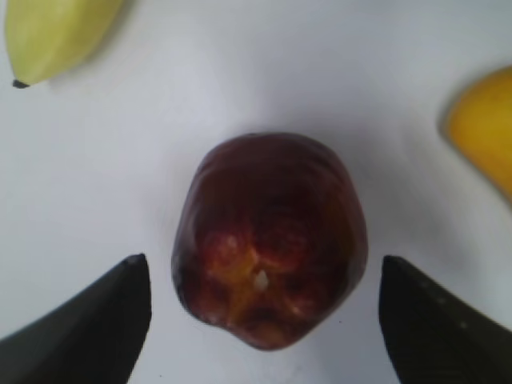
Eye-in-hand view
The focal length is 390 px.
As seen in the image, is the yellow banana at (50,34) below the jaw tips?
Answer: nope
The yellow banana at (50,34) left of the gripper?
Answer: yep
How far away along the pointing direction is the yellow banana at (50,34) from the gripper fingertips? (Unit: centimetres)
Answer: ~4.9 centimetres
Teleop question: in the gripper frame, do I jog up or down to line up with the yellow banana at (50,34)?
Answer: up
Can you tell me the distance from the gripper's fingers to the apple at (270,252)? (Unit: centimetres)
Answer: ~1.6 centimetres
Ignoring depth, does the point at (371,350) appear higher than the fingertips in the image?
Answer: nope
